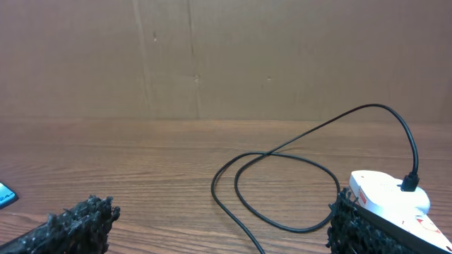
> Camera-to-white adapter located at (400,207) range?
0.258 m
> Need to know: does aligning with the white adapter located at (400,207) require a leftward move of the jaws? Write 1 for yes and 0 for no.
0
